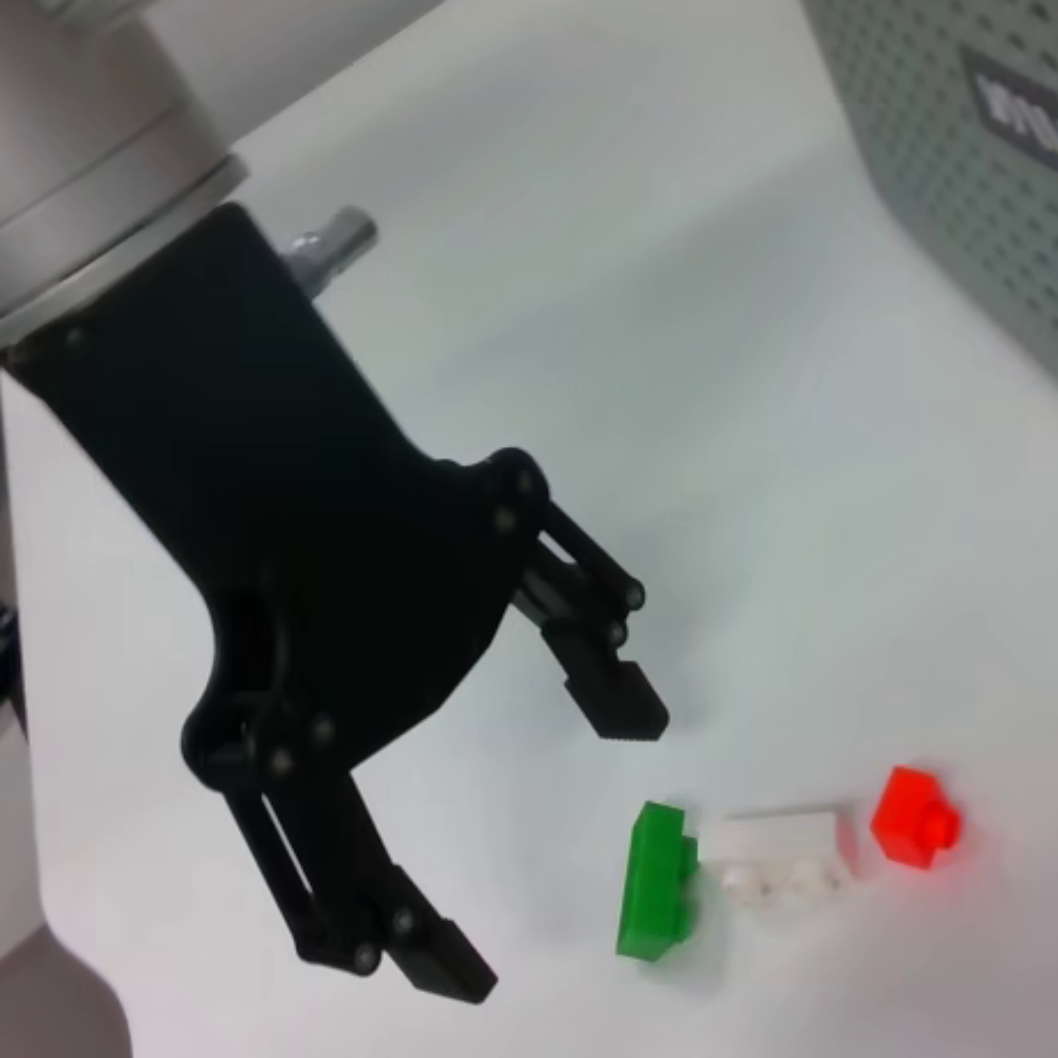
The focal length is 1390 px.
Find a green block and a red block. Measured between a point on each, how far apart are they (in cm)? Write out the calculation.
Green block: pixel (657, 919), depth ≈ 30.4 cm
Red block: pixel (916, 822), depth ≈ 29.1 cm
Difference across the image ≈ 5.8 cm
Depth difference = 30.4 - 29.1 = 1.3 cm
Total distance = √(difference across the image² + depth difference²) = √(5.8² + 1.3²) = 5.9 cm
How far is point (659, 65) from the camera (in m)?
0.548
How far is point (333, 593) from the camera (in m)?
0.241
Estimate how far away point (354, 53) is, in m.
0.714
